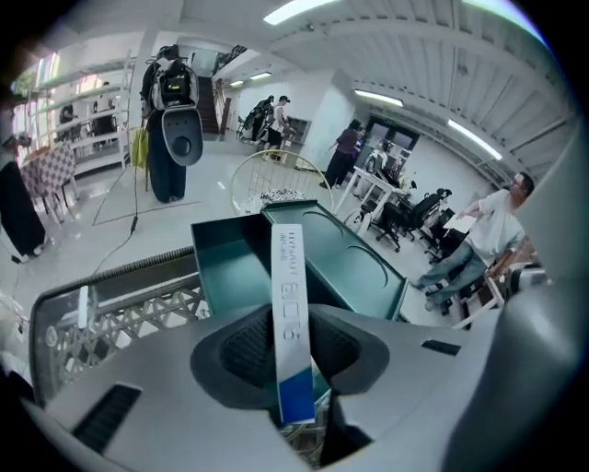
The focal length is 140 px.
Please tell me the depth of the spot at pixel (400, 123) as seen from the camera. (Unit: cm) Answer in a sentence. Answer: Relative to the camera, the spot at pixel (400, 123) sits at a depth of 299.0cm.
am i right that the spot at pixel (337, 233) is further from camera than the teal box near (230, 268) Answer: yes
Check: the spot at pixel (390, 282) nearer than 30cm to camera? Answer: yes
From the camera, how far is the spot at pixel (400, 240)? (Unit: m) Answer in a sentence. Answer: The estimated depth of the spot at pixel (400, 240) from the camera is 2.304m.
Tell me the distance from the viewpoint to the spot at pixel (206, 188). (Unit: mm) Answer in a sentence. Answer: The distance from the camera to the spot at pixel (206, 188) is 1594mm.
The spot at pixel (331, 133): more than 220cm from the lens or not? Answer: yes
